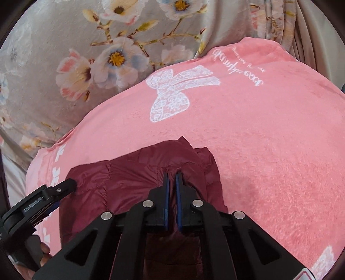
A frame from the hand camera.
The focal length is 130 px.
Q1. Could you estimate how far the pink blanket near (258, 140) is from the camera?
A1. 185 mm

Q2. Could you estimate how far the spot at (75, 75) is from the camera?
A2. 345 mm

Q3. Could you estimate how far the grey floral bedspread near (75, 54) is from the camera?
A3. 283 mm

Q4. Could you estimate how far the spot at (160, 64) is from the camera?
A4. 469 mm

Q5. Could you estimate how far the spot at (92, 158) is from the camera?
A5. 353 mm

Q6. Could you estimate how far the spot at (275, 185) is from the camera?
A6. 134 mm

